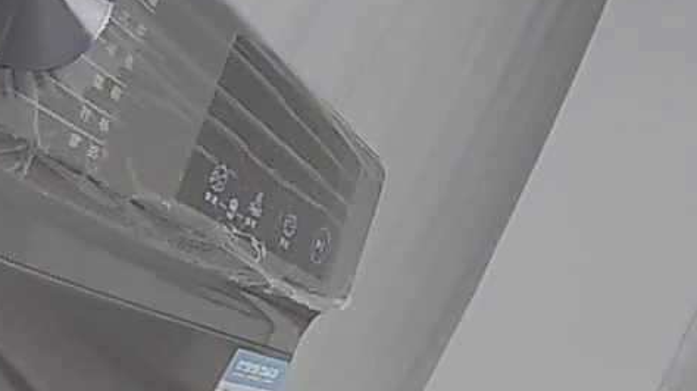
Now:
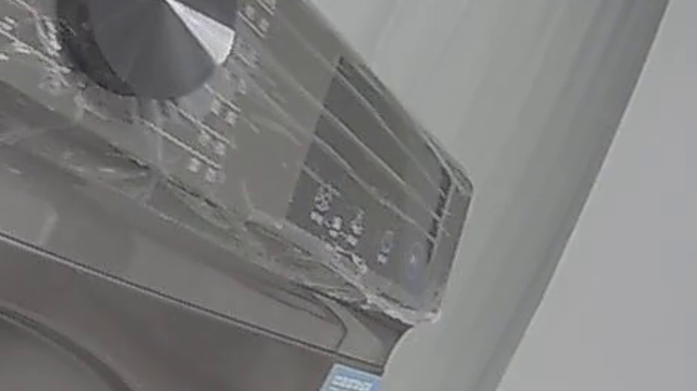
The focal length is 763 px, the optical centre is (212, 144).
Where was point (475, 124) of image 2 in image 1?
[410, 115]
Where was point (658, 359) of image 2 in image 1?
[590, 351]
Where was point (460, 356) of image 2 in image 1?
[392, 348]
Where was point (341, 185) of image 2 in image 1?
[239, 167]
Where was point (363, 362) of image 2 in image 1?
[273, 348]
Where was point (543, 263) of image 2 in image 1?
[477, 255]
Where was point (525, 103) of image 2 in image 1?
[461, 96]
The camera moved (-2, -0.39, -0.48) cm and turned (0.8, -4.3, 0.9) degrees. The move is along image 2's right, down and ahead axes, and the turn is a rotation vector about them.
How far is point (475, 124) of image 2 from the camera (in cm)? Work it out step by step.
In image 1: (410, 115)
Lens distortion: too large to triangulate
Depth by eye ≈ 163.0 cm
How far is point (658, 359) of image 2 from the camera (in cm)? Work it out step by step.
In image 1: (590, 351)
Lens distortion: too large to triangulate
Depth by eye ≈ 216.7 cm
